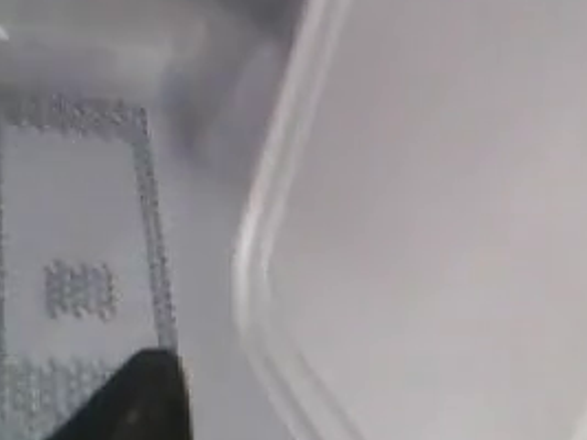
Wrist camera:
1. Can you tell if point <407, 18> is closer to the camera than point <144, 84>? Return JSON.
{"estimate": true}
